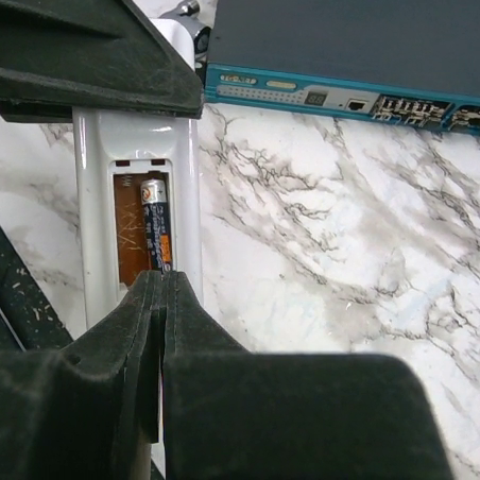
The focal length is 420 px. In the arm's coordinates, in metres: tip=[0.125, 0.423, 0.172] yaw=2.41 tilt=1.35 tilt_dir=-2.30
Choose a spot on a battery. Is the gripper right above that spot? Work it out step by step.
Battery: pixel (153, 188)
Spot straight below the gripper: (172, 359)
Gap right in the picture ≈ -0.004 m
Gap up in the picture ≈ 0.036 m
Picture right, in the arm's axes = (cos(yaw), sin(yaw)) = (cos(2.41), sin(2.41)) = (-0.744, 0.668)
Picture up, in the arm's axes = (-sin(yaw), cos(yaw)) = (-0.668, -0.744)
Move = gap right × picture right + gap up × picture up = -0.004 × (-0.744, 0.668) + 0.036 × (-0.668, -0.744) = (-0.021, -0.029) m
Target = tip + move = (0.125, 0.423) + (-0.021, -0.029) = (0.104, 0.394) m
Distance to move = √((-0.021)² + (-0.029)²) = 0.036 m
Lined up (within 0.02 m)? 0.036 ≥ 0.02, so no
